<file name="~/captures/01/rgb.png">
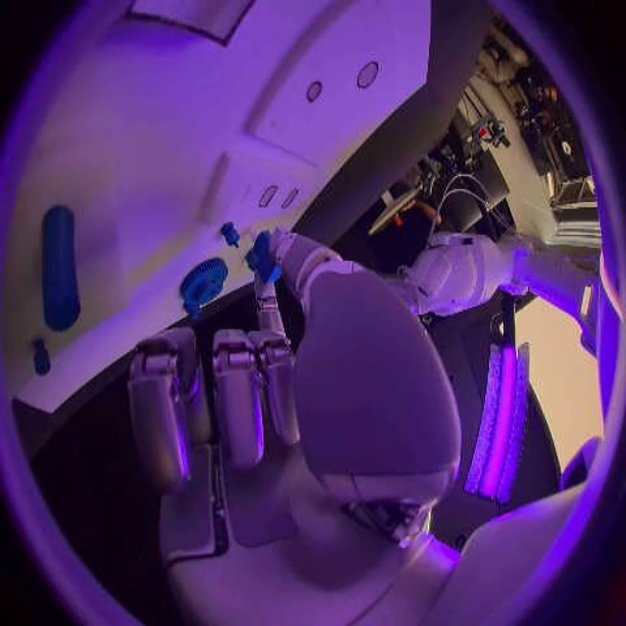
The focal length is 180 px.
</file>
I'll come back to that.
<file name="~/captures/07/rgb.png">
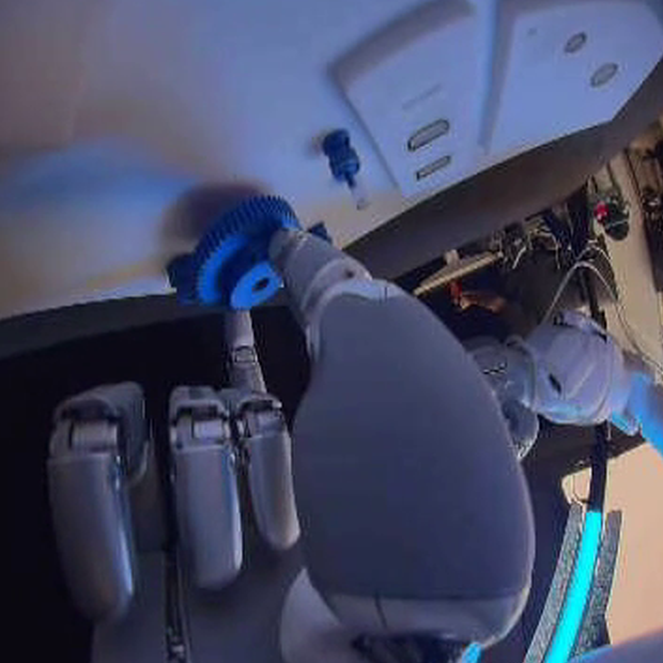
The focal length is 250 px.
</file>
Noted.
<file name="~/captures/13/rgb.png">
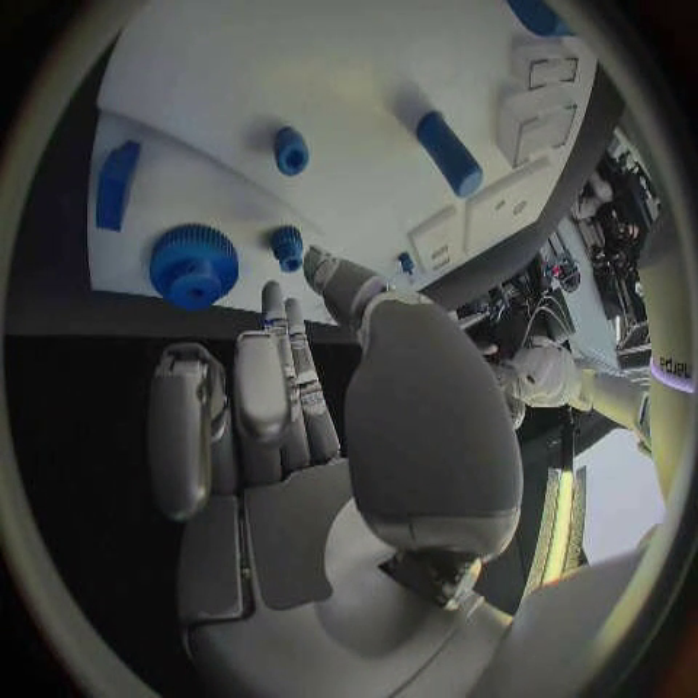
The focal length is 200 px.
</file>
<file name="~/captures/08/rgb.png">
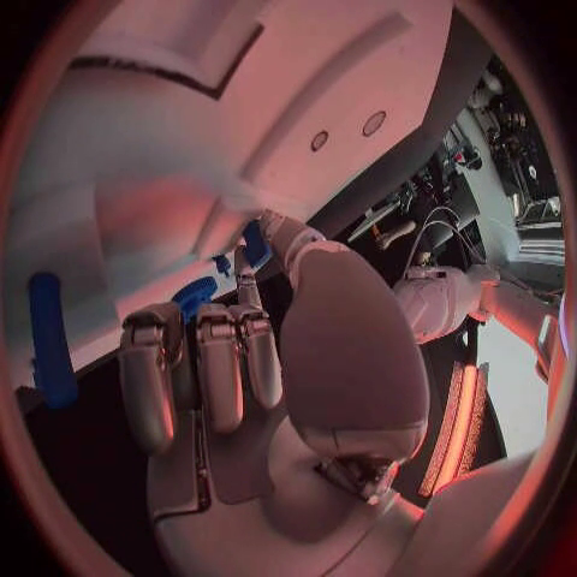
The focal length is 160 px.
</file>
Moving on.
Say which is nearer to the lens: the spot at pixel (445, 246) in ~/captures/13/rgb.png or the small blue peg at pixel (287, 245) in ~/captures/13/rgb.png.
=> The small blue peg at pixel (287, 245) in ~/captures/13/rgb.png is closest.
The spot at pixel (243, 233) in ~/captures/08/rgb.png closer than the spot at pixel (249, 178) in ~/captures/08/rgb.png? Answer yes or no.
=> no
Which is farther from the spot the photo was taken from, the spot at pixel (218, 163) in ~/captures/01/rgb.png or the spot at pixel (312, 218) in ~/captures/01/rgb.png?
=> the spot at pixel (312, 218) in ~/captures/01/rgb.png
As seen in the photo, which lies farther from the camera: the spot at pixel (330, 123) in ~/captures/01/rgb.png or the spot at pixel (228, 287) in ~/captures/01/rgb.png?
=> My answer is the spot at pixel (228, 287) in ~/captures/01/rgb.png.
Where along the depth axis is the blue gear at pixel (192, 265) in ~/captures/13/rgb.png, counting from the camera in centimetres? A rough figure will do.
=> Close to 9 centimeters.
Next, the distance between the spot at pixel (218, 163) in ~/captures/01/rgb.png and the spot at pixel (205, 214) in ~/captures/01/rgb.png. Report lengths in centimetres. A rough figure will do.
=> Estimated: 4 centimeters.
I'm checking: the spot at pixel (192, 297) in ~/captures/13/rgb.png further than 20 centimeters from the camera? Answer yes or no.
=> no
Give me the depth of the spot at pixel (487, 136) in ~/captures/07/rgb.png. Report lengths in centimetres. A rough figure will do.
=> I'd say 13 centimeters.
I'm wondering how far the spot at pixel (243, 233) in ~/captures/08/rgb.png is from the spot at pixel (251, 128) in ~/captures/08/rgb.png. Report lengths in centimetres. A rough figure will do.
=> Roughly 8 centimeters.
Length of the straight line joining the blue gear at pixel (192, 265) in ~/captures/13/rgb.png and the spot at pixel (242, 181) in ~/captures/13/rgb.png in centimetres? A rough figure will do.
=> That's roughly 5 centimeters.
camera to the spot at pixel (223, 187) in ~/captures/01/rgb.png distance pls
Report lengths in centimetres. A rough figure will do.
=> About 10 centimeters from the camera.
